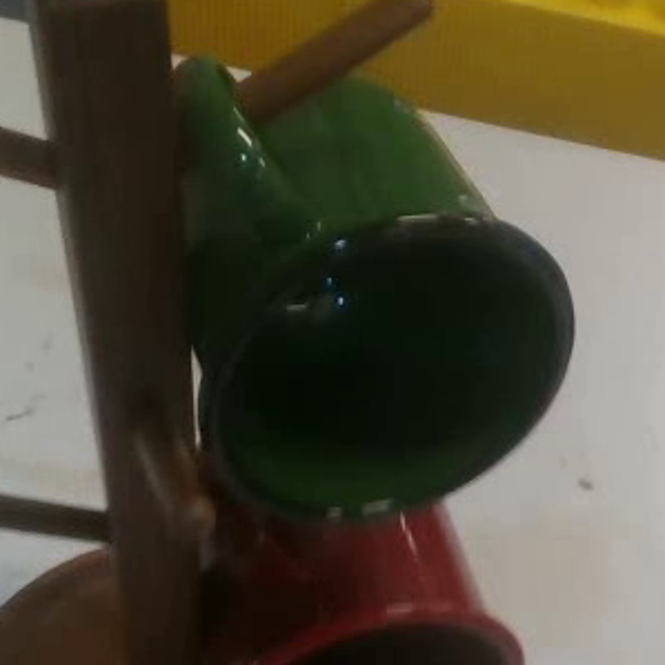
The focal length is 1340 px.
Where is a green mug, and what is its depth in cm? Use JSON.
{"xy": [383, 330], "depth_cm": 35.4}
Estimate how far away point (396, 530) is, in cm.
38.6
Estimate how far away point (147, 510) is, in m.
0.339
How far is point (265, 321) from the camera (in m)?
0.273
